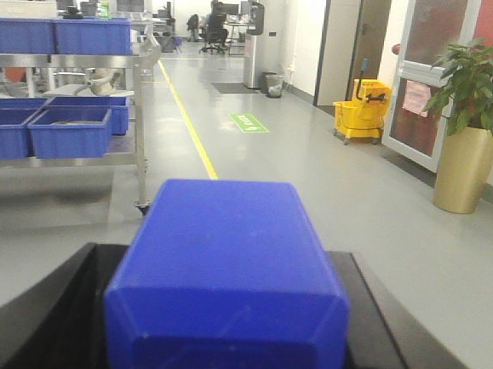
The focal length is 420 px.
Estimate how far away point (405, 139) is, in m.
3.100
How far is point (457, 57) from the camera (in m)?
2.265
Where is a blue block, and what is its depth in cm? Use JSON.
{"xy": [225, 272], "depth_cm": 7.8}
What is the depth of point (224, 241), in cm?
9.0
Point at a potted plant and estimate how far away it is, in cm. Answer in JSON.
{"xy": [466, 127], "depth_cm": 224.6}
